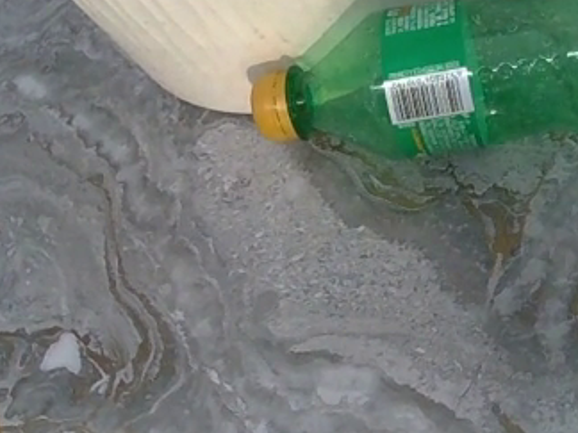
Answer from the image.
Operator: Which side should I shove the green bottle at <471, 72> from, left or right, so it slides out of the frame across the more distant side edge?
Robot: right
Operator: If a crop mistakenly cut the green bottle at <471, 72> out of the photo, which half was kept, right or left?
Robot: left
